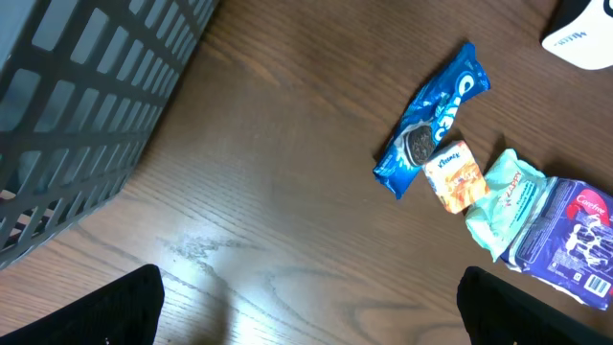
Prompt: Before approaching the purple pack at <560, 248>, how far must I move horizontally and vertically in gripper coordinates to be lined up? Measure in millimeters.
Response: 286 to the right, then 159 down

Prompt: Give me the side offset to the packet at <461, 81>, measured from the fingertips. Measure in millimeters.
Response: 168 to the right

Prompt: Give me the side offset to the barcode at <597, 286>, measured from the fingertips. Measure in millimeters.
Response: 338 to the right

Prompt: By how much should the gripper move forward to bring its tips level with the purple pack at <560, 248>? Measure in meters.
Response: 0.206

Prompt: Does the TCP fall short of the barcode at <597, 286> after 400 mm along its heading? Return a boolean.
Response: false

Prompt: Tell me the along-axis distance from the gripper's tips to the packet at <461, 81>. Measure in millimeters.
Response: 280

